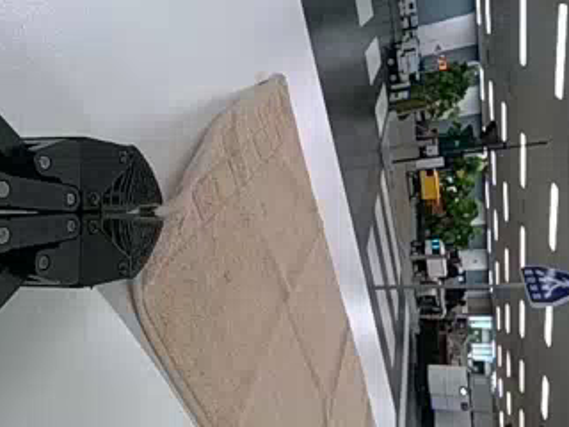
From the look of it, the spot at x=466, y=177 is 11.35 m from the camera.
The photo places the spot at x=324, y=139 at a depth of 0.64 m.
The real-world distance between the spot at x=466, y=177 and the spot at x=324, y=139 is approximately 12.03 m.
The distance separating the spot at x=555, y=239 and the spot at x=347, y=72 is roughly 4.61 m.
